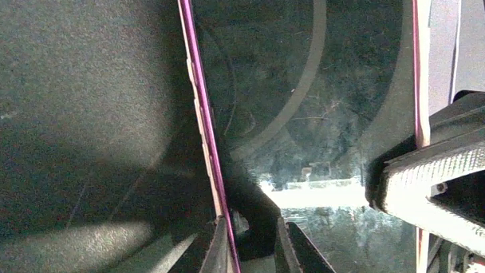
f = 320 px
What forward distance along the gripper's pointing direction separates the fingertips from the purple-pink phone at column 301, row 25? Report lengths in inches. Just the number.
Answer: 1.0
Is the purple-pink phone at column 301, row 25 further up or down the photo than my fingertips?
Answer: up
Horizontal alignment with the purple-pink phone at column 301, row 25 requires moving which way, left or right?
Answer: right
